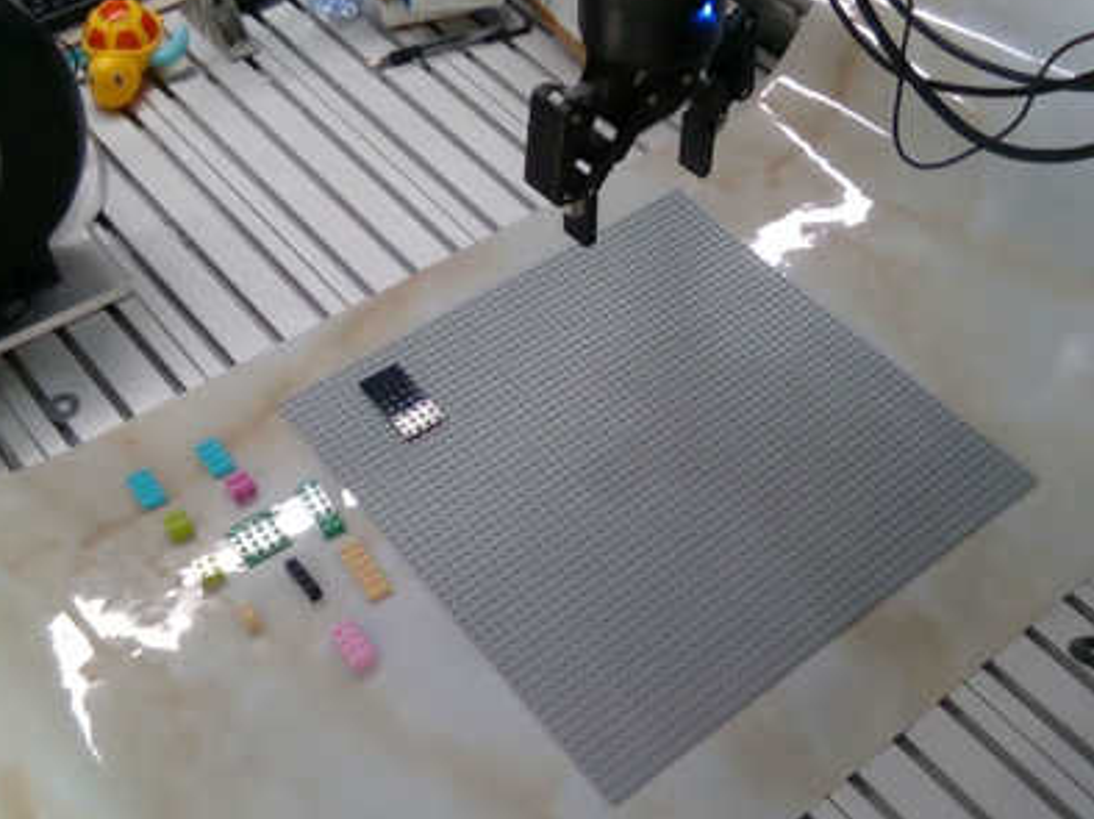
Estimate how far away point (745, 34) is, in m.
0.694
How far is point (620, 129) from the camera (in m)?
0.665
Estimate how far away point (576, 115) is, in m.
0.639
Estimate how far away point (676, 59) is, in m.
0.629
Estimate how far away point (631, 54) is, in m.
0.627
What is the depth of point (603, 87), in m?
0.646
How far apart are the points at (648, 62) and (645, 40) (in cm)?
1.2
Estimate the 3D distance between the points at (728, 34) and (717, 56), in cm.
2.9
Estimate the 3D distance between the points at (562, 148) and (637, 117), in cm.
4.7
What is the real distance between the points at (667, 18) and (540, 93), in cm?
7.4
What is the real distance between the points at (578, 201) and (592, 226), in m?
0.021
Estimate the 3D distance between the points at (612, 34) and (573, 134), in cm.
5.3
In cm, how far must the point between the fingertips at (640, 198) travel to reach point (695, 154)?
4.4
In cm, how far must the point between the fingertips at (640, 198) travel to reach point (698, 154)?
4.4
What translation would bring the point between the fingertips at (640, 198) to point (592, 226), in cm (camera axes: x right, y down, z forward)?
-2.7, 2.2, -3.4
